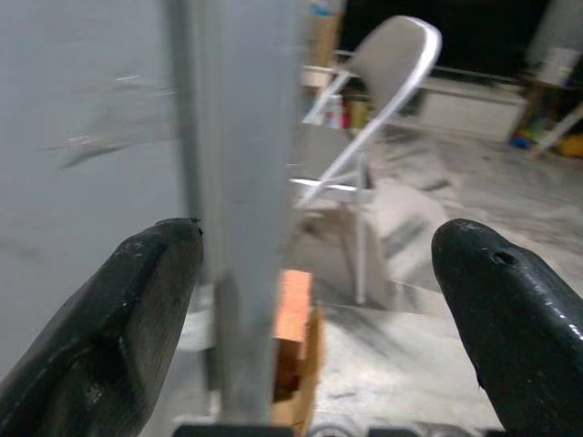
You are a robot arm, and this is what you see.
* **the point at (458, 267) distance to camera (cm):** 9
* **the point at (217, 329) range from camera (cm):** 19
* **the point at (271, 28) observed depth (cm):** 11
* **the point at (550, 327) vs the point at (419, 408) farther:** point at (419, 408)
